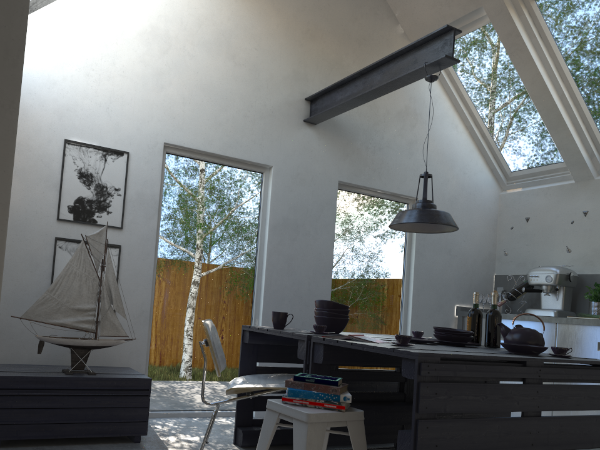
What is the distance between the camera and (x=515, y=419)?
2579 mm

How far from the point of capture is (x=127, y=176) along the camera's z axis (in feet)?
13.2

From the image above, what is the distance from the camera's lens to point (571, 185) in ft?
18.6

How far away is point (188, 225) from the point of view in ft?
14.3

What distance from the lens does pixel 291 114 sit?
489 cm

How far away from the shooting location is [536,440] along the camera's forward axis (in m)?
2.65

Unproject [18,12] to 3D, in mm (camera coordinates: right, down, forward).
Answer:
(-1058, -810, 2043)

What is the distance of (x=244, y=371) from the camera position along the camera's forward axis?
3.57 metres

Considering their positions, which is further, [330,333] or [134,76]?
[134,76]

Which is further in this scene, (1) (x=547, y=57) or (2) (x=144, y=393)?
(1) (x=547, y=57)

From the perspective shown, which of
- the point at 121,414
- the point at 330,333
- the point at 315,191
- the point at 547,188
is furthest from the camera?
the point at 547,188

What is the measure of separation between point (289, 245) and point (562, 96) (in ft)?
9.04

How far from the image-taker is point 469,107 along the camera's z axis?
601 cm

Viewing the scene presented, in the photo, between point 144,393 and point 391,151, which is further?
point 391,151

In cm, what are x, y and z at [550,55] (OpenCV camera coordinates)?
(214, -144, 516)

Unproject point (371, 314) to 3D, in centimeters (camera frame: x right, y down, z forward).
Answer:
(67, 86, 529)

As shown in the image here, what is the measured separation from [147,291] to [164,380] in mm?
730

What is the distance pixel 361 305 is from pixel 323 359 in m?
2.43

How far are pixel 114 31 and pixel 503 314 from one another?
4.17 meters

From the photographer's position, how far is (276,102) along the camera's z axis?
481cm

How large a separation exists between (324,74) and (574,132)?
7.58 ft

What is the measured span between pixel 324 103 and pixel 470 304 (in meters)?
2.67

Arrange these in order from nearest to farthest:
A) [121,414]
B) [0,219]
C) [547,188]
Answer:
[0,219], [121,414], [547,188]
